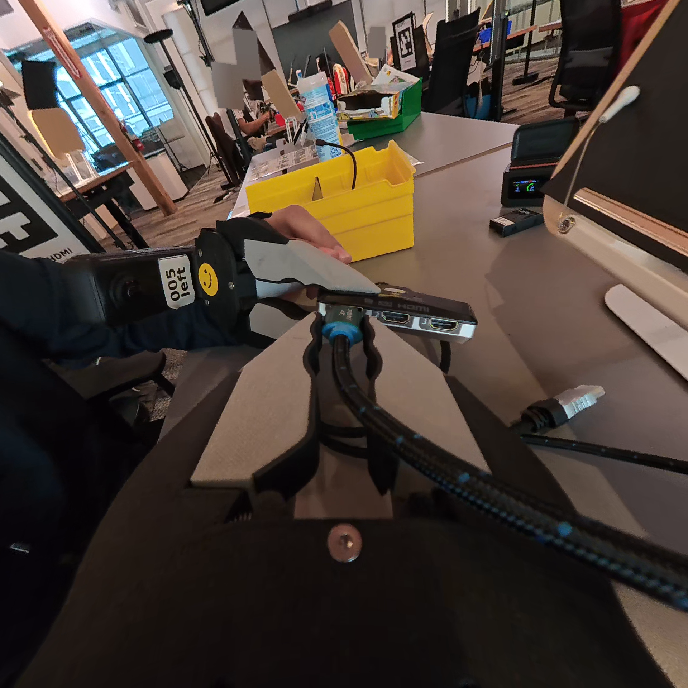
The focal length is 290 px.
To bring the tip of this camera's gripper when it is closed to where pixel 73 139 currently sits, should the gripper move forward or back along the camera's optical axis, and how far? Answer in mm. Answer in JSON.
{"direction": "forward", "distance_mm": 1663}

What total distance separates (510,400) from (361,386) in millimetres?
121

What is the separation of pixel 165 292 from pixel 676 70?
35.5cm

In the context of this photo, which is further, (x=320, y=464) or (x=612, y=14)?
(x=612, y=14)

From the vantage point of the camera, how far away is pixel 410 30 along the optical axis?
6.883ft

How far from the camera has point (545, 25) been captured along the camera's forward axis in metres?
2.21

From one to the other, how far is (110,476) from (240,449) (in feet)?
1.45

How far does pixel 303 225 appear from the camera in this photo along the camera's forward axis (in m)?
0.21

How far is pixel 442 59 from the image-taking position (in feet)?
5.27

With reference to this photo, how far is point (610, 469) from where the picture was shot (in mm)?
176

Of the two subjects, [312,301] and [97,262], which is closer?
[97,262]

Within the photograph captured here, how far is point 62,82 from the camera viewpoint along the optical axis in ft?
13.23

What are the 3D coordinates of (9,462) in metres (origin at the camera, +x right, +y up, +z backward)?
(-0.315, -0.111, -0.271)

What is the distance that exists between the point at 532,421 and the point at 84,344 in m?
0.50

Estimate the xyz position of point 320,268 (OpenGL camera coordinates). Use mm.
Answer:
(-14, 45, -170)

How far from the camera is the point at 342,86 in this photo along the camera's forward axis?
12.919 ft

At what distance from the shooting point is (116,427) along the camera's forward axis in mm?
554

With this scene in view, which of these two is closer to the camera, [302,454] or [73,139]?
[302,454]

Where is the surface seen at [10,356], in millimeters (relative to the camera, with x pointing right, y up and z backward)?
(-350, -13, -303)

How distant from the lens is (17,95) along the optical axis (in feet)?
4.80

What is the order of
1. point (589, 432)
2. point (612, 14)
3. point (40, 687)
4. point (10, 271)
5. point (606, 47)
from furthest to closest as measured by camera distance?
point (606, 47)
point (612, 14)
point (10, 271)
point (589, 432)
point (40, 687)

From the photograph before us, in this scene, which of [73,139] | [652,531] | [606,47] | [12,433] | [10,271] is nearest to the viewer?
[652,531]

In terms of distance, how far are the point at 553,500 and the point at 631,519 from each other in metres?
0.16

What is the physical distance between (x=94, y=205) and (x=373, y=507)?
2.69 m

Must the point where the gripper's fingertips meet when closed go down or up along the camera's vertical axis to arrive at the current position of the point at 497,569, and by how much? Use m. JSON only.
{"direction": "down", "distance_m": 0.051}

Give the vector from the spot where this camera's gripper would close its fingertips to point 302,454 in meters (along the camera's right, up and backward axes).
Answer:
(-0.010, -0.041, 0.083)

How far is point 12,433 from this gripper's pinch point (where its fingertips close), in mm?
358
